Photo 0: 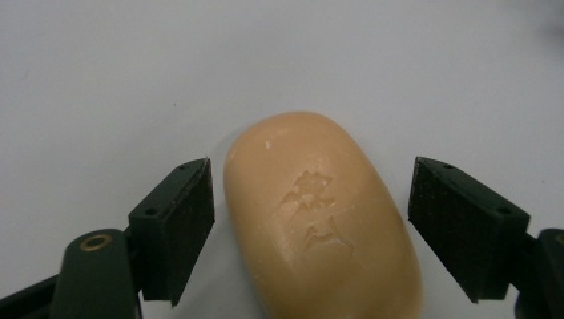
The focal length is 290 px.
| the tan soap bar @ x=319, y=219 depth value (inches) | 3.8 |
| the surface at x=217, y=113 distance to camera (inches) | 5.5 |
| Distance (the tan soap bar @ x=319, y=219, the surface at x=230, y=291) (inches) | 1.8 |
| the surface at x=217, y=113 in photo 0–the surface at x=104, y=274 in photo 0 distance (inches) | 3.8 |
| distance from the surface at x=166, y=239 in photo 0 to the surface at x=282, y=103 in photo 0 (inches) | 3.7 |
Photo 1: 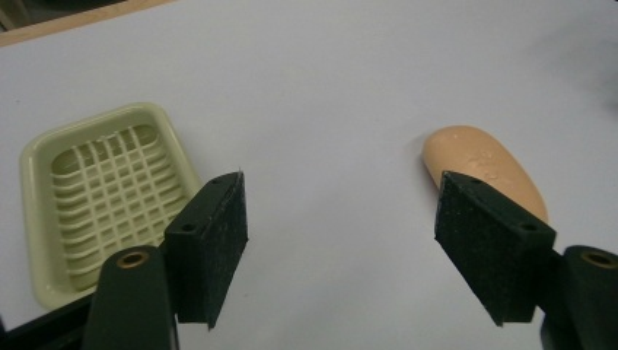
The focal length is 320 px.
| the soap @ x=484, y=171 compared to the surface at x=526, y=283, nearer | surface at x=526, y=283 |
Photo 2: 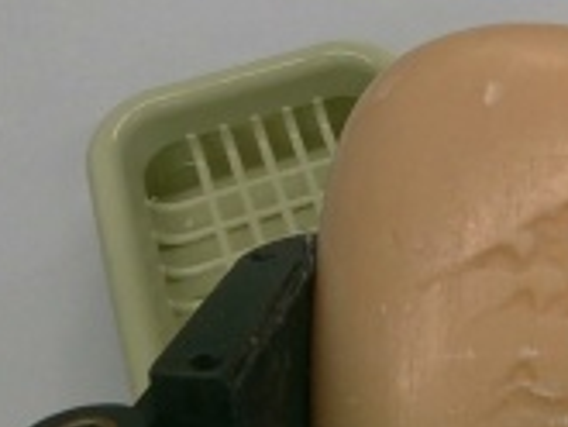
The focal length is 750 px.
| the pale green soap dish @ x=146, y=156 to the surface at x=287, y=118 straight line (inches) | 1.5 |
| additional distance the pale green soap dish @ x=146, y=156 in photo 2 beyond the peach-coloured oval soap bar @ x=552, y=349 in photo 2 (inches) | 5.4 |
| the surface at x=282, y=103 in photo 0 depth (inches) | 5.6 |
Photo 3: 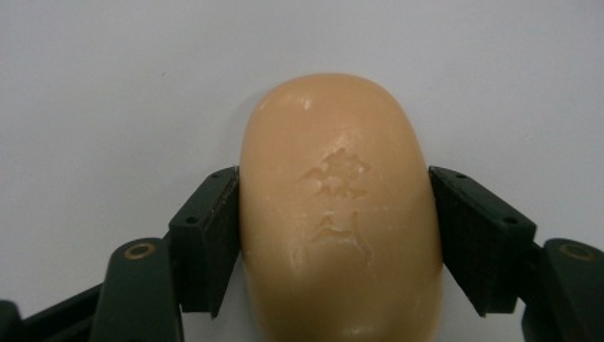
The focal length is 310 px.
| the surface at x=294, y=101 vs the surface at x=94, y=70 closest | surface at x=294, y=101 |
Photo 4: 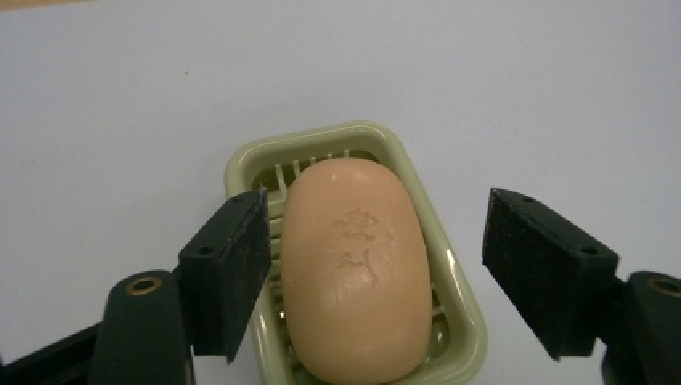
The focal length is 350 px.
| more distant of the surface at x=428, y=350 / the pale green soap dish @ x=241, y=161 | pale green soap dish @ x=241, y=161 |
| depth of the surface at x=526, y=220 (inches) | 3.1 |
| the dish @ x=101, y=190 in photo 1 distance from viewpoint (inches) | 7.5 |
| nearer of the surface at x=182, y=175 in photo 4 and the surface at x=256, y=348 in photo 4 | surface at x=256, y=348 in photo 4 |
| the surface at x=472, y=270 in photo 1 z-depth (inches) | 3.3 |
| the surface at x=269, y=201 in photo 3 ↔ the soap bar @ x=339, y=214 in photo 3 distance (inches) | 0.7 |
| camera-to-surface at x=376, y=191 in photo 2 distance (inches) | 3.4 |
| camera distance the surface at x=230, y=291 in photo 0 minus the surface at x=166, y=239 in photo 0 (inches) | 1.8 |
